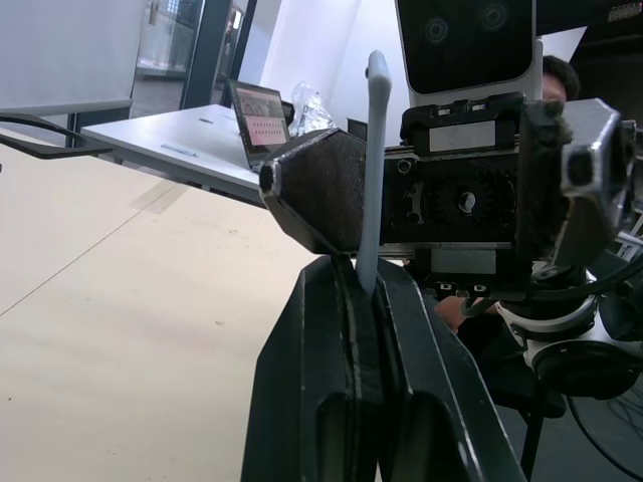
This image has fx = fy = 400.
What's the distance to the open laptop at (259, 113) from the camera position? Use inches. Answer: 43.9 inches
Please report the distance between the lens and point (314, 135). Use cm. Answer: 10.1 centimeters
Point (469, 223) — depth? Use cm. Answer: 12.4 centimeters
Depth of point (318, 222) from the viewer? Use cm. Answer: 8.5 centimeters
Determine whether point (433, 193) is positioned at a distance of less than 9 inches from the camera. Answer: yes
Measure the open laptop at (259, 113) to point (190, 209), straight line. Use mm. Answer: 621 millimeters
